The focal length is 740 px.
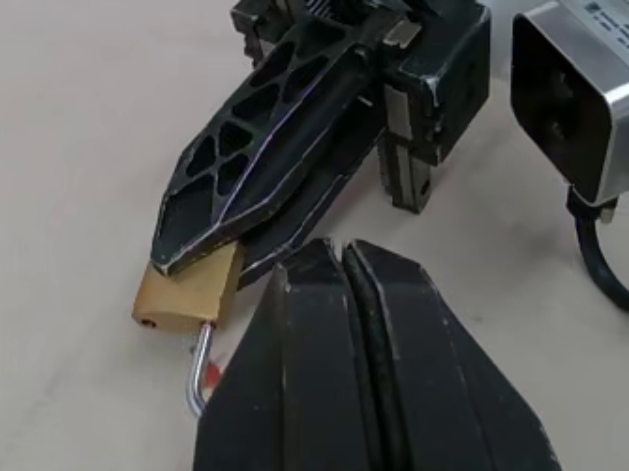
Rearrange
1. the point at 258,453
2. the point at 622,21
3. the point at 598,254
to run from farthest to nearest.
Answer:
the point at 598,254
the point at 622,21
the point at 258,453

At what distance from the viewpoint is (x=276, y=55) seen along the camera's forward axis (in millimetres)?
187

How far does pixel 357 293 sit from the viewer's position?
3.23 inches

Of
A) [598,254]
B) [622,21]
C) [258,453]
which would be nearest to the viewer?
[258,453]

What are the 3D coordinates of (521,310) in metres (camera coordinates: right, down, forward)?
(0.062, 0.022, 0.227)

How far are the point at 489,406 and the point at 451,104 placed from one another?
0.405ft

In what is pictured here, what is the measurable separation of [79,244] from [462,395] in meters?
0.183

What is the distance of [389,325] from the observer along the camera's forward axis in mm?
75

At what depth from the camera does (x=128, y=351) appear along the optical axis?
0.209 m

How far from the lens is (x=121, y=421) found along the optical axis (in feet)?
0.648

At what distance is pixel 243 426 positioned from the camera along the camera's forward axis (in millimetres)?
65

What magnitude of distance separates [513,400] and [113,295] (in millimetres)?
167

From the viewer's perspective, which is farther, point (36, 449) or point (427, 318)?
point (36, 449)

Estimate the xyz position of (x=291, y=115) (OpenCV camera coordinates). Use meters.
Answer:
(-0.005, -0.029, 0.175)

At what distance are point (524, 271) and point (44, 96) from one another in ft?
0.590

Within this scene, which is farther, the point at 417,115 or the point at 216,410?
the point at 417,115

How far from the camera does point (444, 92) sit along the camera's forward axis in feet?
0.579

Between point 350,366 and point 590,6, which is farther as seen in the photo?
point 590,6

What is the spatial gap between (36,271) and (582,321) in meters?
0.166

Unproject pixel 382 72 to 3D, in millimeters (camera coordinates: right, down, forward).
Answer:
(16, -39, 179)

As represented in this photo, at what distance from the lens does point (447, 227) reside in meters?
0.243

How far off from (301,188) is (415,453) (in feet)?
0.412

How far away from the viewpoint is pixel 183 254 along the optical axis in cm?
17.2
